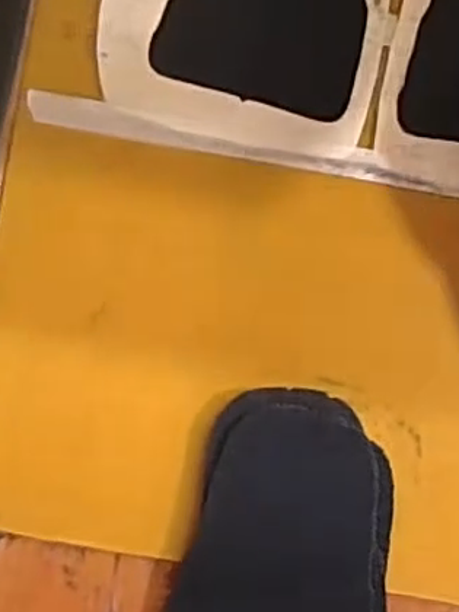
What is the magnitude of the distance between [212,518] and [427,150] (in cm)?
20.9

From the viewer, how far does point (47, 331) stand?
0.423 metres

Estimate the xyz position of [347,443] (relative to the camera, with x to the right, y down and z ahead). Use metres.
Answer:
(0.057, 0.067, 0.403)

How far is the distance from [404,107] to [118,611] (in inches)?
11.32

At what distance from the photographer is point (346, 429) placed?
1.328 ft

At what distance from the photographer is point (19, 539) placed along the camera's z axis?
416mm

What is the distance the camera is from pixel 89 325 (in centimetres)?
42.3

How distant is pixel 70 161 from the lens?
0.432 m

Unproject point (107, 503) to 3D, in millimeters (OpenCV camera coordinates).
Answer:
(-61, 99, 418)

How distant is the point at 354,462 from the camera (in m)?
0.402

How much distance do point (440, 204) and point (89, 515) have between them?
0.765 feet

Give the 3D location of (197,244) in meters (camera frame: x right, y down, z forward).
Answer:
(-0.015, -0.029, 0.418)

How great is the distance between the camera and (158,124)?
429 mm

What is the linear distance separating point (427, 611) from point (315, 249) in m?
0.187

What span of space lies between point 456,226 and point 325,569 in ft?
0.593

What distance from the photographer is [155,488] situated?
416 mm

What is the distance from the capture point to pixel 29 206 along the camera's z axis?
43.1 centimetres

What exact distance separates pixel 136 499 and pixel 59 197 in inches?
6.09
